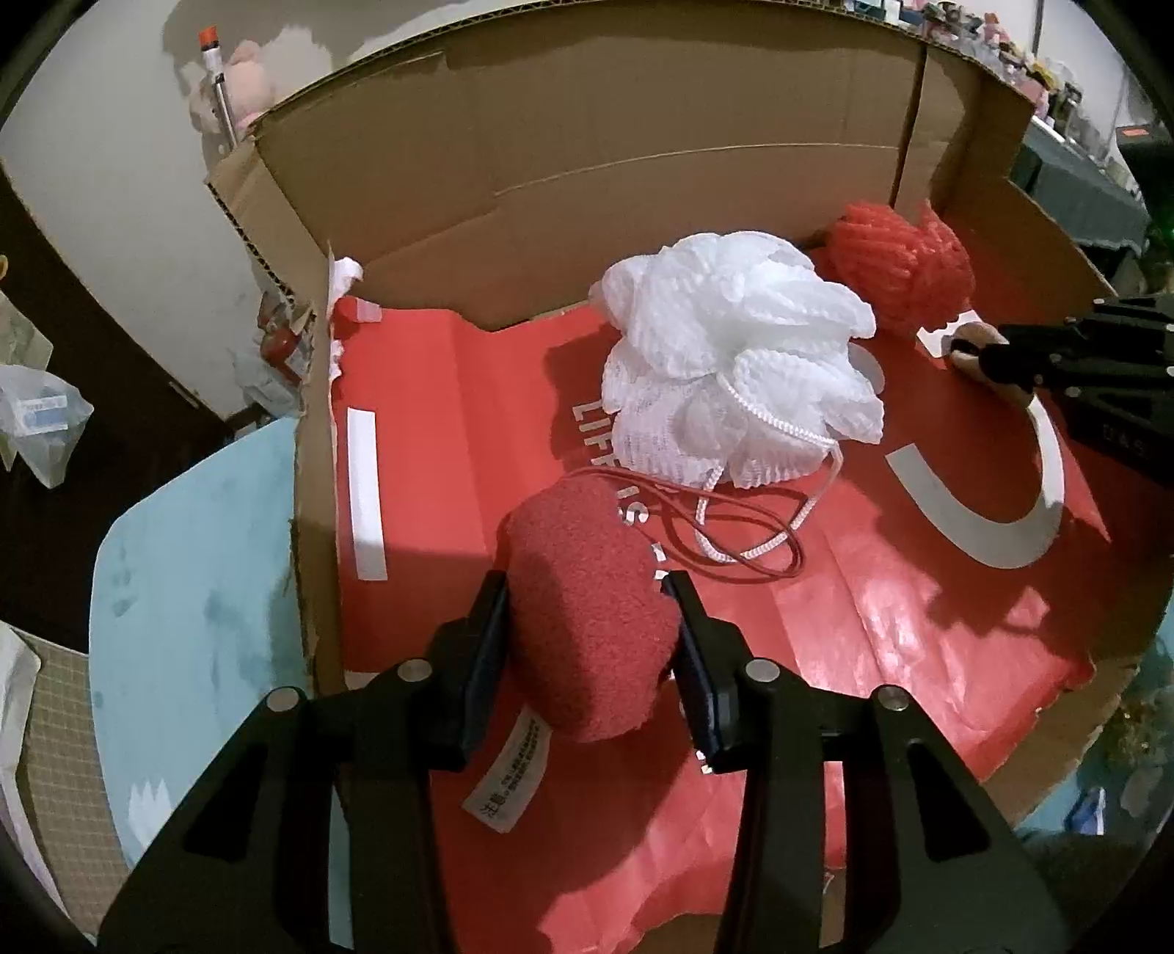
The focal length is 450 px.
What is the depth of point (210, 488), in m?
0.197
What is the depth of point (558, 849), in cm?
9.7
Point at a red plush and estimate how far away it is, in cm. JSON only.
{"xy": [593, 641], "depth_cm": 8.5}
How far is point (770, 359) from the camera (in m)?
0.112
